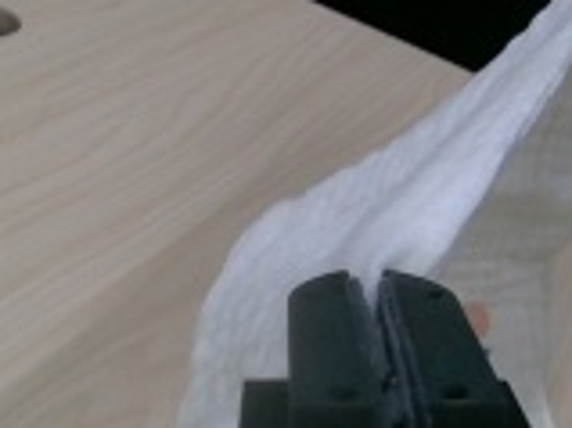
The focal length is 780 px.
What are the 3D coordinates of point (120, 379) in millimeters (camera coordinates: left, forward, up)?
(64, 298, -64)

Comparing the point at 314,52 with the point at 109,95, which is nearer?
the point at 109,95

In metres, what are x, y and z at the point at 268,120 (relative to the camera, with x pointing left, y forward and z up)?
(0.011, 0.489, 0.057)

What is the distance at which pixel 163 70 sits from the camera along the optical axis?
0.511 m

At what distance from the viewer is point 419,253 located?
5.64 inches

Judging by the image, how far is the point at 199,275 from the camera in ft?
1.173

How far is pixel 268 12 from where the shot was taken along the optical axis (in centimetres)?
62.4

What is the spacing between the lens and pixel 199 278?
0.356 metres

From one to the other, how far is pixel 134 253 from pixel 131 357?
2.56 inches

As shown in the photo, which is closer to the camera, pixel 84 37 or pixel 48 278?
pixel 48 278

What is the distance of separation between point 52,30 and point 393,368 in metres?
0.481

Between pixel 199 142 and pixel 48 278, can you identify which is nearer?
pixel 48 278

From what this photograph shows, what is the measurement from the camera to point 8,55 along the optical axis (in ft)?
1.585

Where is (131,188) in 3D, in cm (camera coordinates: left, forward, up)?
(7.9, 40.1, 1.2)

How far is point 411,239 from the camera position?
0.481 feet

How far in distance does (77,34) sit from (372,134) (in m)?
0.204

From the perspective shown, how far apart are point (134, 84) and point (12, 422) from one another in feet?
0.868

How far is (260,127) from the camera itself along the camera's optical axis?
47.9 centimetres

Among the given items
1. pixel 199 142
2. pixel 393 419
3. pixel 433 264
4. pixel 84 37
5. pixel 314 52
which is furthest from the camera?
pixel 314 52

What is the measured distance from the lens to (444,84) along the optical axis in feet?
1.940

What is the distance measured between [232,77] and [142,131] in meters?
0.101

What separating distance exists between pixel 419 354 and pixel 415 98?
491mm

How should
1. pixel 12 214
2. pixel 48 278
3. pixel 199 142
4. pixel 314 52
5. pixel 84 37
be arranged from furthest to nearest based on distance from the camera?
pixel 314 52 → pixel 84 37 → pixel 199 142 → pixel 12 214 → pixel 48 278
